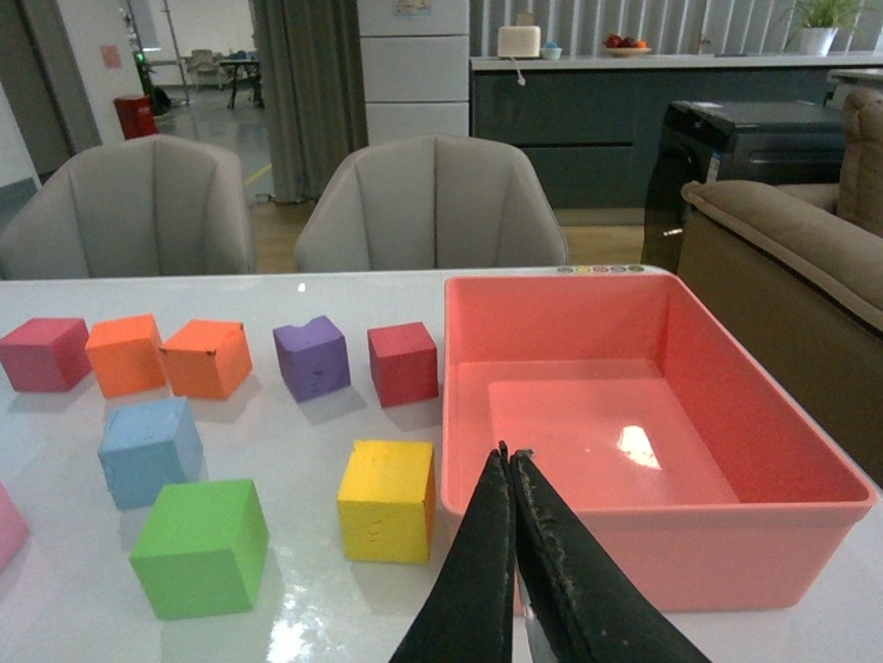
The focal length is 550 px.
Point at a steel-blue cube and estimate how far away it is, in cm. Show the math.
Position in the image: (149, 449)
Opposite edges: (102, 464), (198, 439)
Apparent size = sqrt((198 - 102)^2 + (464 - 439)^2) = 99 px
True size: about 7.9 cm
Distance = focal length * true size / apparent size = 550 * 7.9 / 99 = 43.9 cm
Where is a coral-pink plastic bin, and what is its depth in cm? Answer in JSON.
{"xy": [773, 456], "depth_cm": 39.9}
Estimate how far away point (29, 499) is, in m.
0.461
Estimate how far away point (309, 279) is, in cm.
85.5
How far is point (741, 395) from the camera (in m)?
0.444
